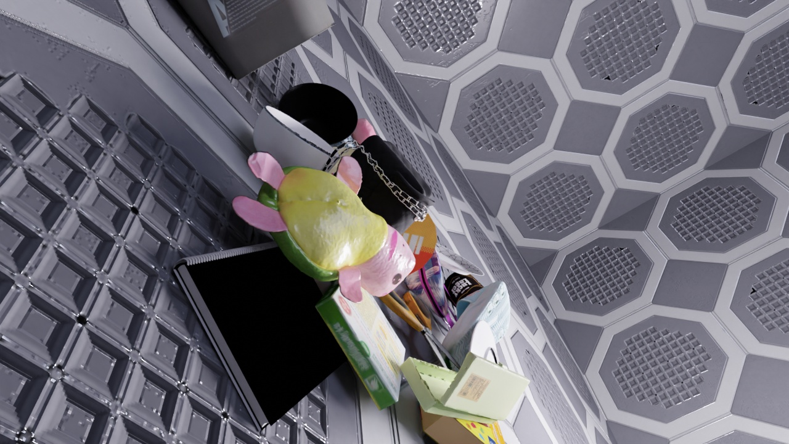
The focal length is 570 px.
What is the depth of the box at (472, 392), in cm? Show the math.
Edges: (400, 365), (526, 387)
Actual size ≈ 16.0 cm
Apparent size = sqrt((526 - 400)^2 + (387 - 365)^2) = 128 px
Depth = focal length * actual size / apparent size = 570 * 16.0 / 128 = 71.2 cm
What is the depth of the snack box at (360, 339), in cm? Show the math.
Edges: (330, 287), (398, 398)
Actual size ≈ 15.3 cm
Apparent size = sqrt((398 - 330)^2 + (398 - 287)^2) = 130 px
Depth = focal length * actual size / apparent size = 570 * 15.3 / 130 = 67.1 cm
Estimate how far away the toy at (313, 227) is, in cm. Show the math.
Edges: (252, 153), (409, 274)
Actual size ≈ 21.4 cm
Apparent size = sqrt((409 - 252)^2 + (274 - 153)^2) = 198 px
Depth = focal length * actual size / apparent size = 570 * 21.4 / 198 = 61.6 cm
